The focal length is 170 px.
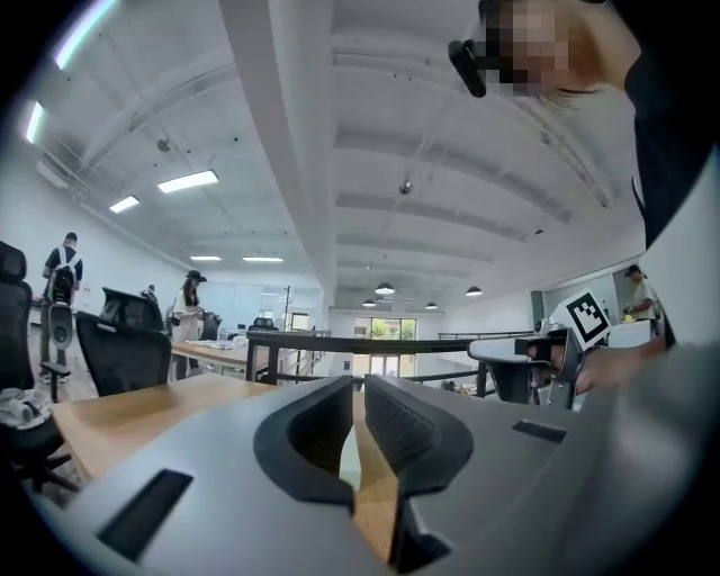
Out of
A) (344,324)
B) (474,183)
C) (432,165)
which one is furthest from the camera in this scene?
(344,324)

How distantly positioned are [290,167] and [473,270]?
721.7 cm

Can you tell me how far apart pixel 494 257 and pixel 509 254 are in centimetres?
60.5

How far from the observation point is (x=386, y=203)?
3.537 meters

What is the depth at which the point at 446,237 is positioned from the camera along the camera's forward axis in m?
4.584

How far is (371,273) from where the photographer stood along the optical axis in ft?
22.812

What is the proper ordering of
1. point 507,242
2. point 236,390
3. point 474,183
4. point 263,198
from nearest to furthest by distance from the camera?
point 236,390
point 474,183
point 263,198
point 507,242

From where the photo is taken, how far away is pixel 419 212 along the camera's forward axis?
3.579m

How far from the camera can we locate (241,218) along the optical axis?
12.807ft

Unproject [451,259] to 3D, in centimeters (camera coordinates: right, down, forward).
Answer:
(322.7, -108.3, 544.9)

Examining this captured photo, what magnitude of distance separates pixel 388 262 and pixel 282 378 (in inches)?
224.79

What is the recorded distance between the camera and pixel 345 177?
2.873 m

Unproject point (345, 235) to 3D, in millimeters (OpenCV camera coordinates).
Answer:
(-394, -1635, 4925)

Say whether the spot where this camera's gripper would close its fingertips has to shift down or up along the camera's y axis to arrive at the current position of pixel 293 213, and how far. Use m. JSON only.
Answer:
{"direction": "up", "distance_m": 0.854}

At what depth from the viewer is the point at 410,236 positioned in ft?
15.595

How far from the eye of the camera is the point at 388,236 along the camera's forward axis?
4849 mm

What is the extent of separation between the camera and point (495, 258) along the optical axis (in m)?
5.192

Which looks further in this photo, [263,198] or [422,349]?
[263,198]

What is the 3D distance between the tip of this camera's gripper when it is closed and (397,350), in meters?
0.960

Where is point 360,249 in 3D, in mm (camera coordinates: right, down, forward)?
(45, -1307, 5297)

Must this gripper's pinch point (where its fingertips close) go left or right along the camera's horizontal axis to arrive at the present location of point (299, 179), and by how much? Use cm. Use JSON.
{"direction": "left", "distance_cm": 48.6}

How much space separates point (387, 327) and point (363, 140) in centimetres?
663.5

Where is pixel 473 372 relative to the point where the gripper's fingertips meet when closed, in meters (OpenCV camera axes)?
(0.826, 0.553, 0.925)

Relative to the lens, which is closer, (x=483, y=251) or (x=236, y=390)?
(x=236, y=390)

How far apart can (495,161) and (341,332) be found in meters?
7.257

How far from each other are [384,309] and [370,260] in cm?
250.5
